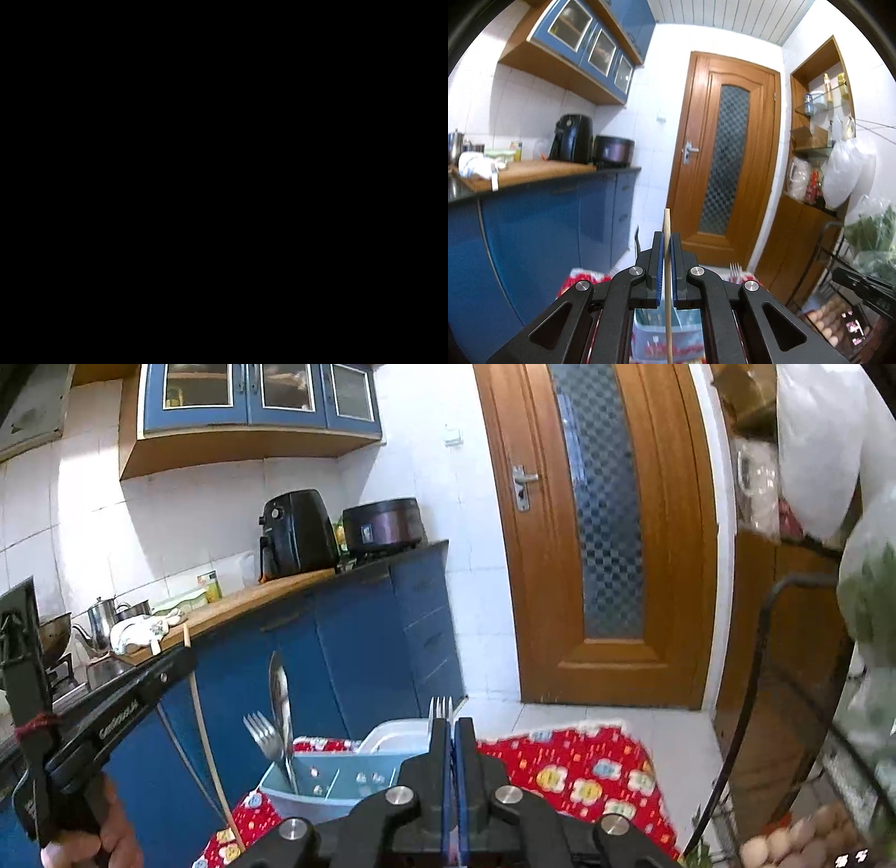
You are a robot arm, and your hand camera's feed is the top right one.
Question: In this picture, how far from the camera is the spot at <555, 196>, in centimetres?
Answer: 52.3 cm

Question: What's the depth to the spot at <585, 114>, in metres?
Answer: 1.255 m

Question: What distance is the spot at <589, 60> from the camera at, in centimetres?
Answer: 68.8 cm

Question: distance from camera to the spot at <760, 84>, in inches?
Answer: 45.2 in

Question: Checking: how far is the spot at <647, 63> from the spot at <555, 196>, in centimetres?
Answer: 140.6 cm

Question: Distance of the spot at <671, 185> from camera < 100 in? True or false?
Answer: true

